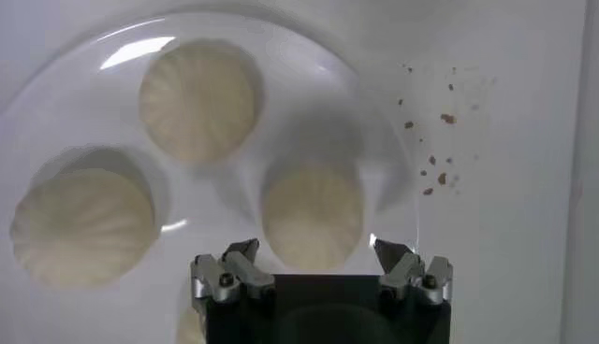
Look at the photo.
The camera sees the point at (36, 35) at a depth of 21.5 centimeters.
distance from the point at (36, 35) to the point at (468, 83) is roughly 34.9 centimeters
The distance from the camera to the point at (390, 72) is 26.7 centimeters.
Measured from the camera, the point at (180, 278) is 24.1 centimeters away.
